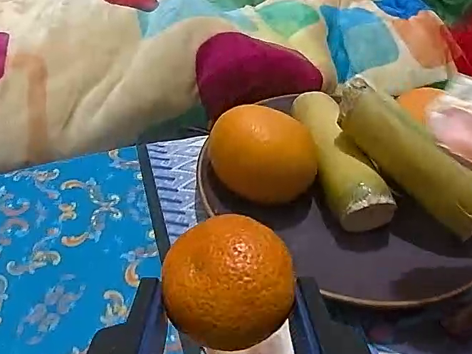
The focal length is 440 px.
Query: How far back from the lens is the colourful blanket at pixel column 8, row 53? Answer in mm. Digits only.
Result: 438
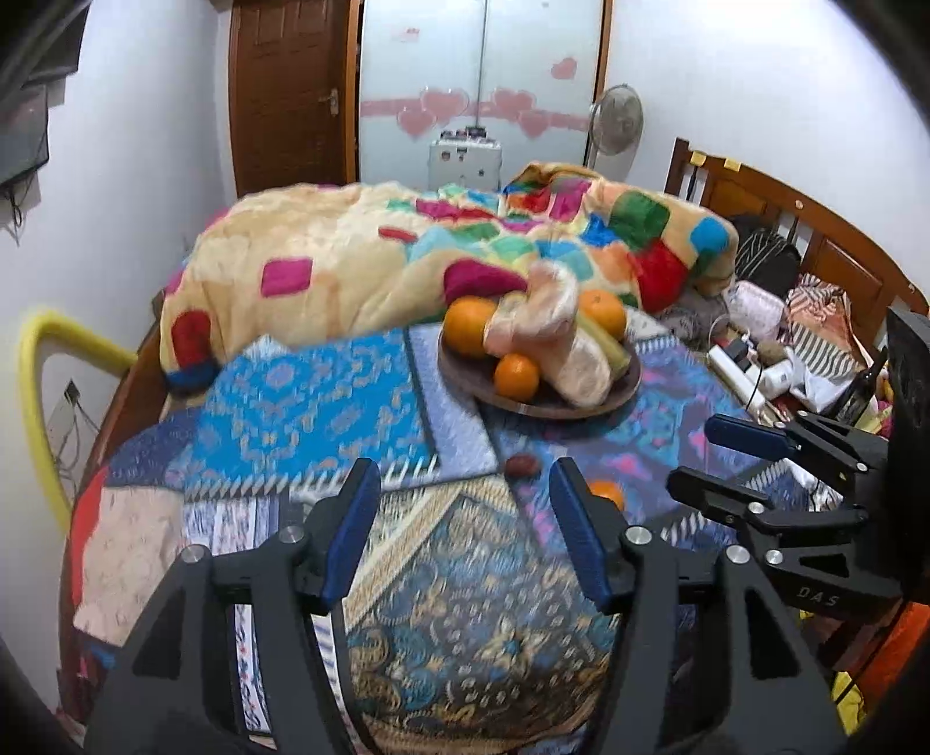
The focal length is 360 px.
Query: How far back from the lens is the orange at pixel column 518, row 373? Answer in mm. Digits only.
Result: 262
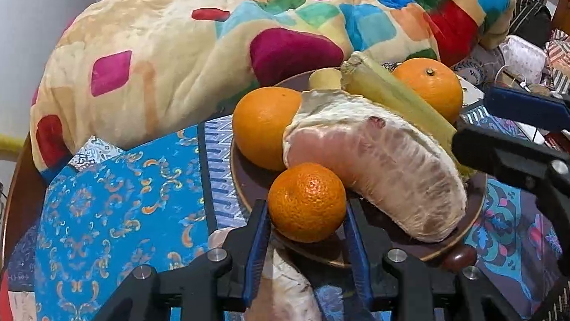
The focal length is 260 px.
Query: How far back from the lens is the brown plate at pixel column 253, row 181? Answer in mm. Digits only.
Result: 164
